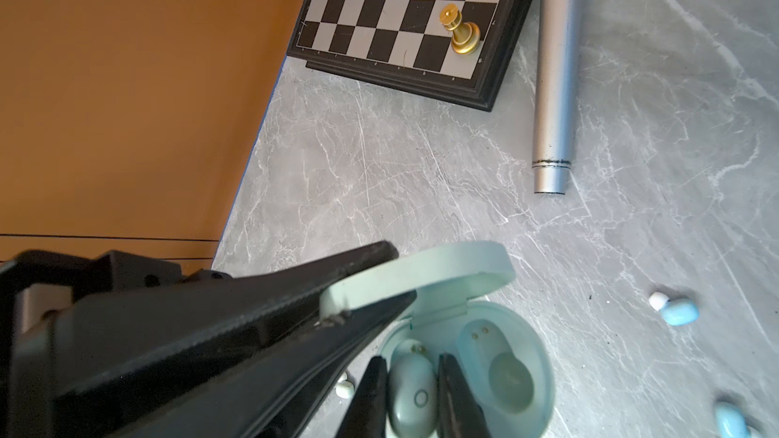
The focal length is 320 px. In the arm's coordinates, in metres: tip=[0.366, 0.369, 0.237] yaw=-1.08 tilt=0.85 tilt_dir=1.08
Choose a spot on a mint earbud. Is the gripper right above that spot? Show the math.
Mint earbud: at (414, 401)
Going straight down, the gripper lands at: (408, 370)
Gap right in the picture ≈ 0.004 m
Gap up in the picture ≈ -0.005 m
Picture right, in the arm's axes = (cos(yaw), sin(yaw)) = (cos(-1.08), sin(-1.08)) = (0.471, -0.882)
Picture up, in the arm's axes = (-sin(yaw), cos(yaw)) = (0.882, 0.471)
Move = gap right × picture right + gap up × picture up = 0.004 × (0.471, -0.882) + (-0.005) × (0.882, 0.471) = (-0.003, -0.006) m
Goal = tip + move = (0.366, 0.369) + (-0.003, -0.006) = (0.363, 0.363) m
Length of the move = √((-0.003)² + (-0.006)²) = 0.007 m
Lined up (within 0.02 m)? 0.007 < 0.02, so yes
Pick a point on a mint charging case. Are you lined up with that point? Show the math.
Mint charging case: at (541, 387)
Going straight down, the gripper lands at: (408, 370)
Gap right in the picture ≈ 0.035 m
Gap up in the picture ≈ -0.003 m
Picture right, in the arm's axes = (cos(yaw), sin(yaw)) = (cos(-1.08), sin(-1.08)) = (0.471, -0.882)
Picture up, in the arm's axes = (-sin(yaw), cos(yaw)) = (0.882, 0.471)
Move = gap right × picture right + gap up × picture up = 0.035 × (0.471, -0.882) + (-0.003) × (0.882, 0.471) = (0.014, -0.032) m
Goal = tip + move = (0.366, 0.369) + (0.014, -0.032) = (0.380, 0.337) m
Length of the move = √(0.014² + (-0.032)²) = 0.035 m
Lined up (within 0.02 m)? 0.035 ≥ 0.02, so no
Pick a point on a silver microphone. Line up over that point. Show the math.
Silver microphone: at (555, 62)
Going straight down, the gripper lands at: (408, 370)
Gap right in the picture ≈ 0.033 m
Gap up in the picture ≈ 0.184 m
Picture right, in the arm's axes = (cos(yaw), sin(yaw)) = (cos(-1.08), sin(-1.08)) = (0.471, -0.882)
Picture up, in the arm's axes = (-sin(yaw), cos(yaw)) = (0.882, 0.471)
Move = gap right × picture right + gap up × picture up = 0.033 × (0.471, -0.882) + 0.184 × (0.882, 0.471) = (0.178, 0.058) m
Goal = tip + move = (0.366, 0.369) + (0.178, 0.058) = (0.544, 0.427) m
Length of the move = √(0.178² + 0.058²) = 0.187 m
Lined up already (within 0.02 m)? 0.187 ≥ 0.02, so no
